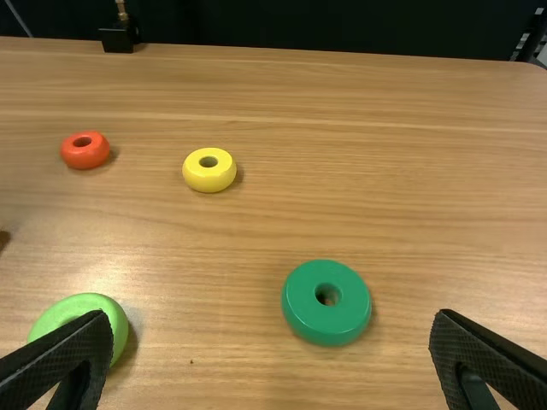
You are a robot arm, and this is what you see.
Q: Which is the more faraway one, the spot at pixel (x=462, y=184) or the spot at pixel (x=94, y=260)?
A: the spot at pixel (x=462, y=184)
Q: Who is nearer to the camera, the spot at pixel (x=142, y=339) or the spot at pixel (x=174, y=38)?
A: the spot at pixel (x=142, y=339)
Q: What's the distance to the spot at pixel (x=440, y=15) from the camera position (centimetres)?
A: 59.0 centimetres
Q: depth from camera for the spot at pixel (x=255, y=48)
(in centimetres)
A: 55.1 centimetres
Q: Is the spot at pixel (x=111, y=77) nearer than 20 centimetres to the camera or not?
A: no
